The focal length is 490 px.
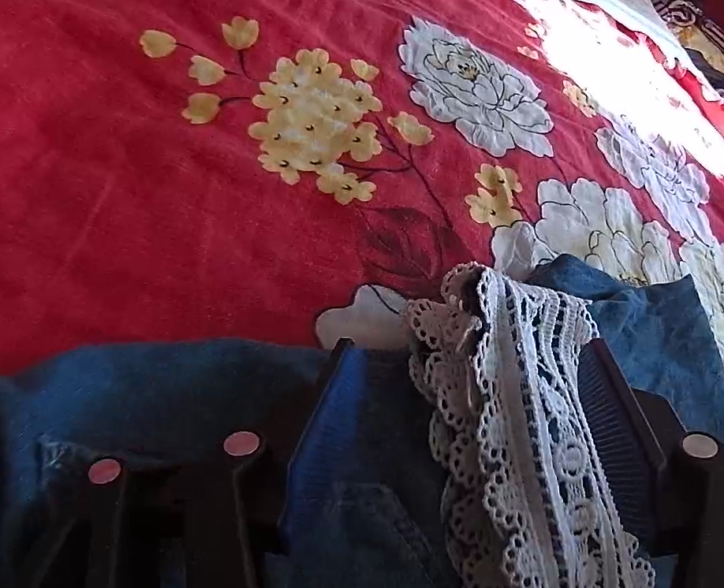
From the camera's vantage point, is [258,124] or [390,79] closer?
[258,124]

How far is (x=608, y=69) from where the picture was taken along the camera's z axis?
409mm

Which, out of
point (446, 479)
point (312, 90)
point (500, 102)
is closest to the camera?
point (446, 479)

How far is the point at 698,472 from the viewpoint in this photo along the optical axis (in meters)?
0.062

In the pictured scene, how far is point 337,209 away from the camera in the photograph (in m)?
0.192

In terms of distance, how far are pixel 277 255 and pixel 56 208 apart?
85 mm

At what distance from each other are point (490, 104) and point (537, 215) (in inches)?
3.15

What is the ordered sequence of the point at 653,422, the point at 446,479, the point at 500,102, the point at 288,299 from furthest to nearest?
the point at 500,102 → the point at 288,299 → the point at 446,479 → the point at 653,422

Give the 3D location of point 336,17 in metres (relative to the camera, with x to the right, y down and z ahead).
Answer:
(-0.020, -0.152, 0.240)

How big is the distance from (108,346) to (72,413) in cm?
2.1

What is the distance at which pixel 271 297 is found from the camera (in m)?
0.163

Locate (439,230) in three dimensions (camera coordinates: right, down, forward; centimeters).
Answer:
(3.3, -2.7, 20.3)

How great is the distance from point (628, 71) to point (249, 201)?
0.471 meters

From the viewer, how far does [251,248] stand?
17.0 cm

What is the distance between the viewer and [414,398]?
14.4 cm

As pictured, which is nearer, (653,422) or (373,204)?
(653,422)

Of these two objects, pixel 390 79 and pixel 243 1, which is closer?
pixel 243 1

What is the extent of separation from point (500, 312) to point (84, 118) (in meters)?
0.172

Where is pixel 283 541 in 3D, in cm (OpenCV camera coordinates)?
(-1.4, 3.9, 7.0)

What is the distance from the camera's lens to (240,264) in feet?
0.541

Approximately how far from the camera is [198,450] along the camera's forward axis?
0.111m

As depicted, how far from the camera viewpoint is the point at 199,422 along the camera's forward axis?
114 millimetres

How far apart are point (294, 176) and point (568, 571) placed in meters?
0.168
